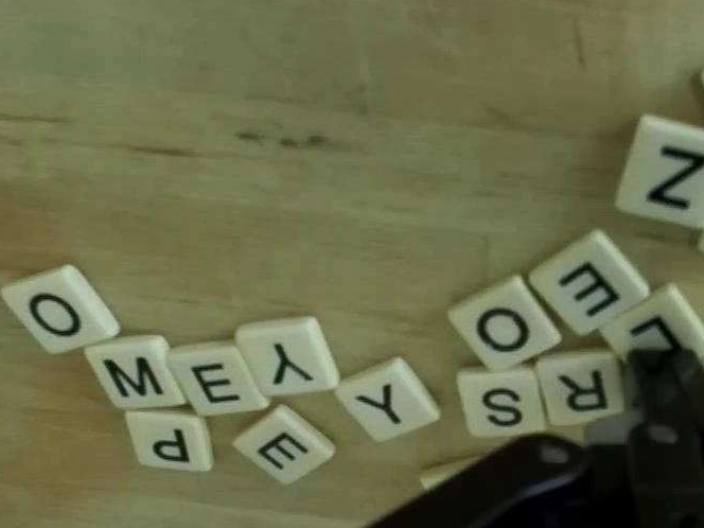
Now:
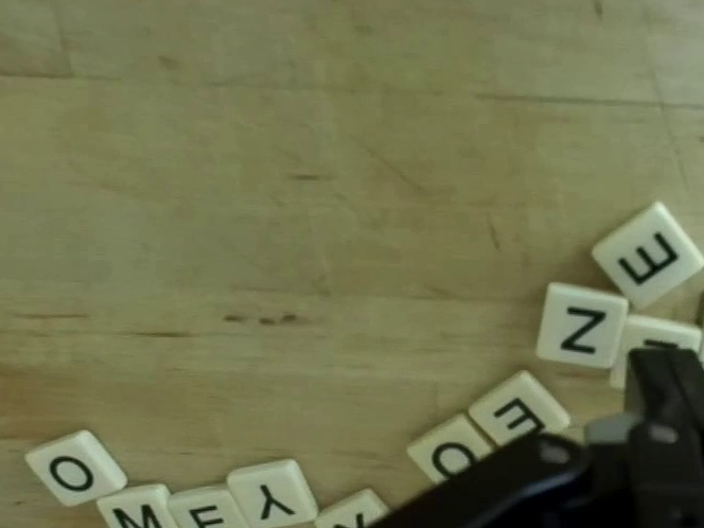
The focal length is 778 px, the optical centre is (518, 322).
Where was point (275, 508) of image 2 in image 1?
[290, 372]
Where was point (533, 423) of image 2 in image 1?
[604, 294]
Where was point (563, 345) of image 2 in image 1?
[650, 195]
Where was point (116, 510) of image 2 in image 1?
[107, 362]
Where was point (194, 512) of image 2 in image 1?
[197, 370]
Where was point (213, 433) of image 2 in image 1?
[220, 278]
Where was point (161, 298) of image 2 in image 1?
[161, 104]
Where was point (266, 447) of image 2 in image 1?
[282, 301]
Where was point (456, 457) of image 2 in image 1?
[506, 327]
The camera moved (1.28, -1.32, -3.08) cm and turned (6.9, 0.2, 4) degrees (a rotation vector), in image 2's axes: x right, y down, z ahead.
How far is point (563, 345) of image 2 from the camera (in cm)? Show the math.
Same point in image 1: (650, 195)
Lens distortion: small
Corrected for the turn = (650, 195) rotated by (-6.9, -0.2, -4) degrees = (640, 281)
Parallax in x = 640 - 563 = 77 px
Pixels from centre = 640 - 518 = 122 px
Depth = (focal length * move right - pixels from centre * move ahead) / parallax = (778 * 1.28 - 122 * (-3.08)) / 77 = (995.84 - (-375.76)) / 77 = 1371.6 / 77 = 17.8 cm
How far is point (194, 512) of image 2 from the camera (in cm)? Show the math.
Same point in image 1: (197, 370)
Lens distortion: small
Corrected for the turn = (197, 370) rotated by (-6.9, -0.2, -4) degrees = (196, 488)
Parallax in y = 488 - 512 = -24 px
Pixels from centre = 488 - 322 = 166 px
Depth = (focal length * move down - pixels from centre * move ahead) / parallax = (778 * (-1.32) - 166 * (-3.08)) / (-24) = (-1026.96 - (-511.28)) / (-24) = -515.68 / (-24) = 21.5 cm
